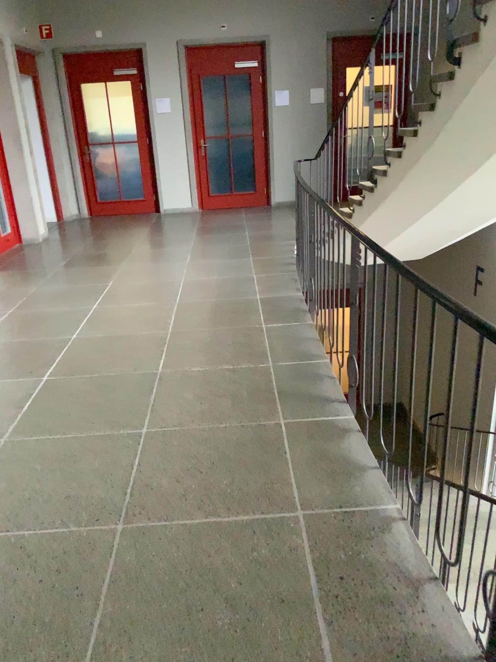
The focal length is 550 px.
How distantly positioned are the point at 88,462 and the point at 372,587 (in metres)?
1.35

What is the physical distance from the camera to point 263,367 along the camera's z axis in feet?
11.0

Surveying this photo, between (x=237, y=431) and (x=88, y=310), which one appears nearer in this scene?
(x=237, y=431)

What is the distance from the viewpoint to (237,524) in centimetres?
206

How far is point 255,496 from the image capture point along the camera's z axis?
87.2 inches

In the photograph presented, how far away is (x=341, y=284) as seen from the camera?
2977mm

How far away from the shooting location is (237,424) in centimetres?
275

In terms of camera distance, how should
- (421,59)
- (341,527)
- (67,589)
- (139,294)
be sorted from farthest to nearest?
(139,294), (421,59), (341,527), (67,589)

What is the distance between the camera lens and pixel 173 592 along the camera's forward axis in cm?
178

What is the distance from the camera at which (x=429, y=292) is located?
5.64ft

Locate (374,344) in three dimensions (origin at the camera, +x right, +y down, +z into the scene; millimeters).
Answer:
(554, 88, 2371)

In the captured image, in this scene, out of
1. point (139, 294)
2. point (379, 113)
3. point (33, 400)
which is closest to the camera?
point (33, 400)

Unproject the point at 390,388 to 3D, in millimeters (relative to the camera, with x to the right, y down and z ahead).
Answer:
(581, 260, 2217)

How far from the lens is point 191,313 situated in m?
4.31

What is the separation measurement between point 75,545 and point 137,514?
0.83 feet

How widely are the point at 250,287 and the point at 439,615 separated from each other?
347 centimetres

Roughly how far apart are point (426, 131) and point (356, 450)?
2.20 metres

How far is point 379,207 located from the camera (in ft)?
15.4

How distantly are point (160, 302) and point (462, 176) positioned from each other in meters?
2.51

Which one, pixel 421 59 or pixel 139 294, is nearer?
pixel 421 59

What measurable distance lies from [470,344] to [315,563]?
0.92 metres

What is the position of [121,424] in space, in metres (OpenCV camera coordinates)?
(-0.64, 0.51, 2.78)

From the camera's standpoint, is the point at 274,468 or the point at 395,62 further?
the point at 395,62
